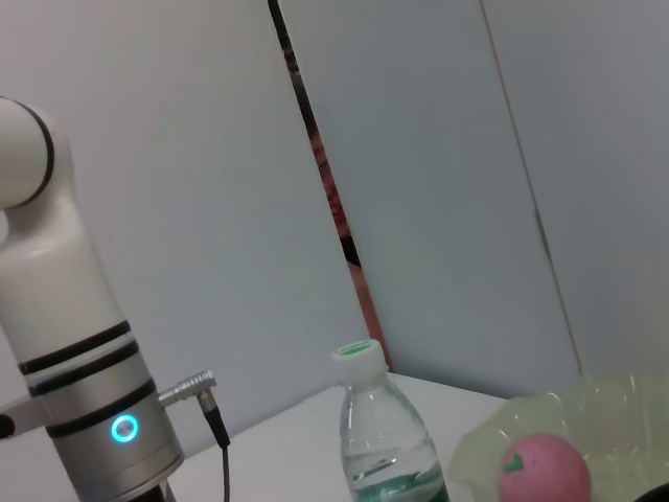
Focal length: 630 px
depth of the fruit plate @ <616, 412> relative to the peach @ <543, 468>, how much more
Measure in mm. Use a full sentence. Along the optical axis, the fruit plate @ <616, 412> is offset behind the peach @ <543, 468> by 81 millimetres.
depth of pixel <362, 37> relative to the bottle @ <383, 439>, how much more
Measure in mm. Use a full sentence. Along the optical axis, pixel <362, 37> is offset behind the bottle @ <383, 439> by 321 millimetres.
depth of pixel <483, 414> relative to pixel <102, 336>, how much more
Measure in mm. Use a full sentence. Along the optical axis, pixel <483, 414> is offset behind pixel <102, 336> by 322 millimetres.
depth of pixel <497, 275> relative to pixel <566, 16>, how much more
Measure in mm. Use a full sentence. Along the optical axis, pixel <497, 275> is offset behind pixel <566, 16> by 165 millimetres.
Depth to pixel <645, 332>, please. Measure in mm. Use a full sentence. The distance from the camera to pixel <645, 332> comes out to 511 millimetres.
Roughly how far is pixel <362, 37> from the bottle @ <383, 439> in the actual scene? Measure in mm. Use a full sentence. The straight-line distance between pixel <362, 37> and the bottle @ <383, 439> is 480 millimetres.
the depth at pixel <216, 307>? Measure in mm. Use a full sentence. Pixel <216, 307> lies at roughly 838 millimetres from the camera.
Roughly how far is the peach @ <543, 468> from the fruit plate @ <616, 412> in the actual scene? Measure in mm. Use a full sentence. A string stretched from the peach @ <543, 468> to the fruit plate @ <616, 412> would measure 118 millimetres.
